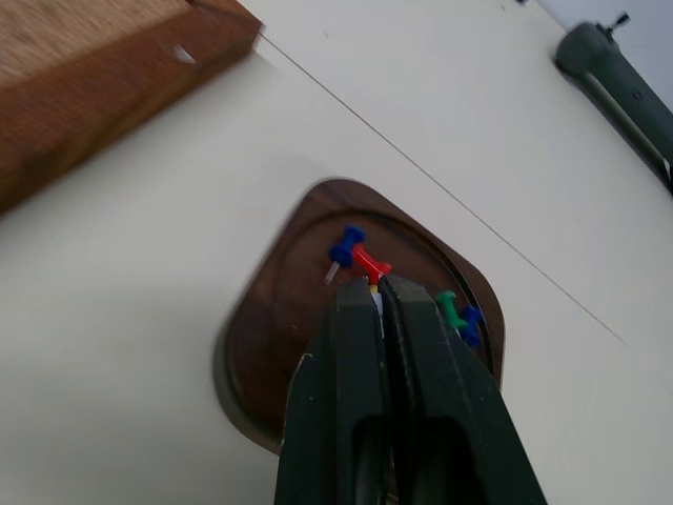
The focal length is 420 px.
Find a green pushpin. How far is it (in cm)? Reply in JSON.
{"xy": [445, 299], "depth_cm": 16.2}
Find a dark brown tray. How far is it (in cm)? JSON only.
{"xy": [277, 318], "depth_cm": 12.3}
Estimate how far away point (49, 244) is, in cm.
10.2
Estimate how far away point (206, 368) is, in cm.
11.0
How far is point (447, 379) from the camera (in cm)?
6.2
